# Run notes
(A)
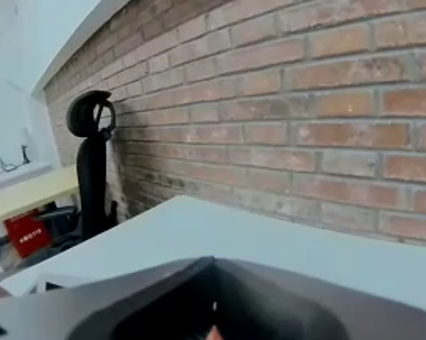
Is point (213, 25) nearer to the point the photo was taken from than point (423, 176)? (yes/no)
No
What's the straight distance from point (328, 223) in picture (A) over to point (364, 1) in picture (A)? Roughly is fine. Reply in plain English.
The segment joining point (328, 223) in picture (A) and point (364, 1) in picture (A) has a length of 44 cm.
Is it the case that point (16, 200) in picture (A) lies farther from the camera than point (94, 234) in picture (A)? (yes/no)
Yes
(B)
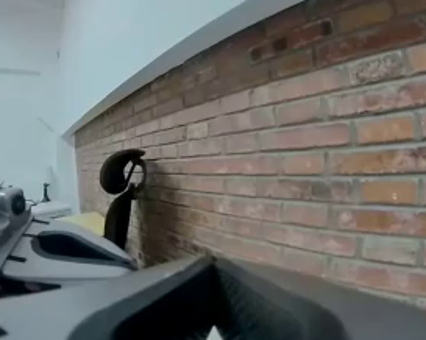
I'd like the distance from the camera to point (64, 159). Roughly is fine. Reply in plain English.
From the lens, point (64, 159) is about 212 cm away.
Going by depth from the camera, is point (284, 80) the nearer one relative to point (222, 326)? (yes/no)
No
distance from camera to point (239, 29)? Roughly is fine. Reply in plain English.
Measured from the camera, point (239, 29) is 50 cm away.
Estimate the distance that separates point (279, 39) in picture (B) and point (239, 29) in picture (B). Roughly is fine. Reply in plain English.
The direct distance between point (279, 39) in picture (B) and point (239, 29) in picture (B) works out to 10 cm.
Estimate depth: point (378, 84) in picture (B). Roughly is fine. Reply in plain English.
The distance between the lens and point (378, 84) in picture (B) is 35 cm.
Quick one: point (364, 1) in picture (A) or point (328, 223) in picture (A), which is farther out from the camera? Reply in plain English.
Of point (328, 223) in picture (A) and point (364, 1) in picture (A), the more remote from the camera is point (328, 223) in picture (A).
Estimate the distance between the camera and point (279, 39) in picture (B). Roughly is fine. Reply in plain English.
Judging by eye, point (279, 39) in picture (B) is 49 cm from the camera.
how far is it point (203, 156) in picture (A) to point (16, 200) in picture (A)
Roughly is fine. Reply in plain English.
A straight line from point (203, 156) in picture (A) to point (16, 200) in picture (A) would be 112 cm long.
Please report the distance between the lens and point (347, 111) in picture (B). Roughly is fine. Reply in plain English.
The estimated depth of point (347, 111) in picture (B) from the camera is 40 cm.
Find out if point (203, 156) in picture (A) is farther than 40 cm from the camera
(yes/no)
Yes
